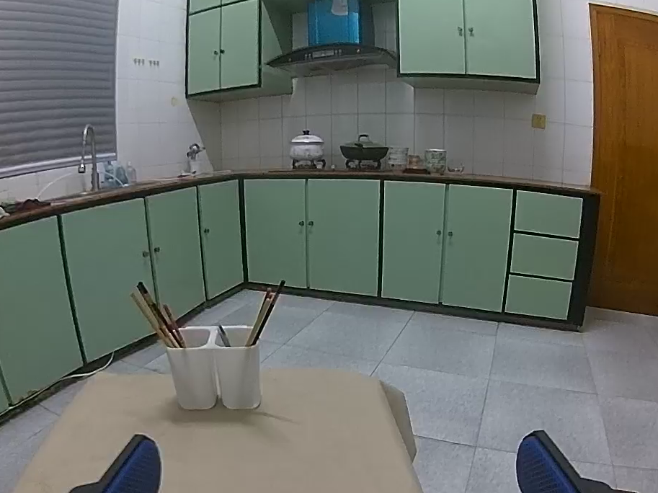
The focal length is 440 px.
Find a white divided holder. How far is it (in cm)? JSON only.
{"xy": [192, 366], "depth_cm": 67.5}
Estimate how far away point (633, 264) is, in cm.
245.9
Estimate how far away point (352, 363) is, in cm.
198.5
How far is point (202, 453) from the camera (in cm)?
60.3
